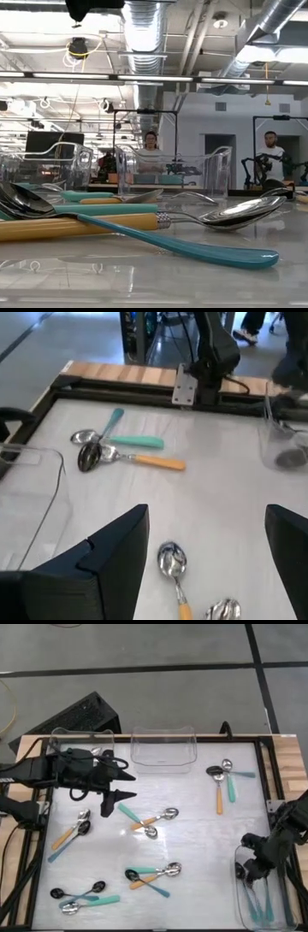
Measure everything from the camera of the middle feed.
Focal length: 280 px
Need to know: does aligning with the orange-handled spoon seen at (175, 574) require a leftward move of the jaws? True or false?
True.
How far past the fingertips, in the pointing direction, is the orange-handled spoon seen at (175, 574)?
Approximately 229 mm.
